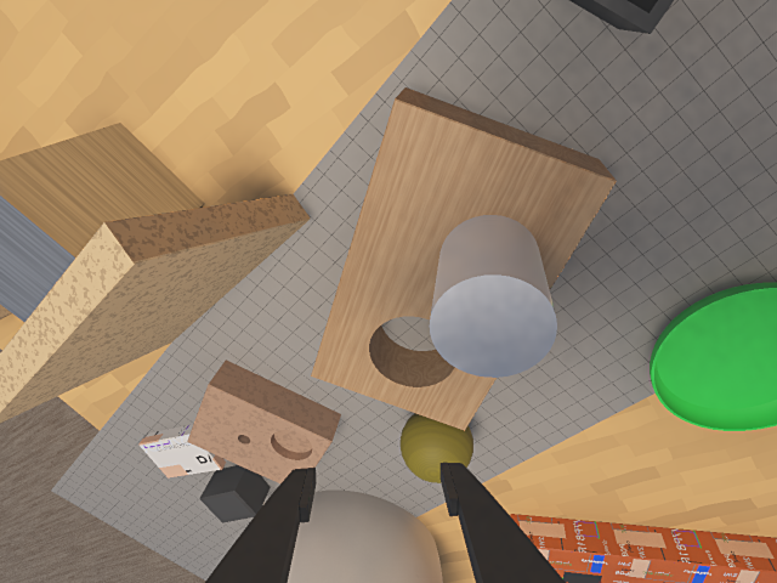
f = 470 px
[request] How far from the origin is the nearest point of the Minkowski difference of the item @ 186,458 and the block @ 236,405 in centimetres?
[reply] 0.7
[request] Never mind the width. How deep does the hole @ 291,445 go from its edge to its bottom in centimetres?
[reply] 0.6
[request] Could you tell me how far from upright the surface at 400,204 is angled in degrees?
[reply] 90
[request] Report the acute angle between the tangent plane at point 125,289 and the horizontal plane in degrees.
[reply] 72
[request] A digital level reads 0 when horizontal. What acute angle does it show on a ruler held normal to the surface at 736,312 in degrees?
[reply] 90
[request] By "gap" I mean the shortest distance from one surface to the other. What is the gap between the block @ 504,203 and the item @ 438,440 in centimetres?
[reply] 0.5
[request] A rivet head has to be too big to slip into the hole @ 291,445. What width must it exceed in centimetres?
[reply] 2.7
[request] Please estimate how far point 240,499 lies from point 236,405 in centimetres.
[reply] 9.0
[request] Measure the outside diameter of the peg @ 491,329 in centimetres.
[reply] 4.2
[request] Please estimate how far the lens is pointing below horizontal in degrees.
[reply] 58
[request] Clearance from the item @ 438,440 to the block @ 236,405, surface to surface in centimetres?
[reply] 4.2
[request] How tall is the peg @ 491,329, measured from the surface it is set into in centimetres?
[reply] 5.1
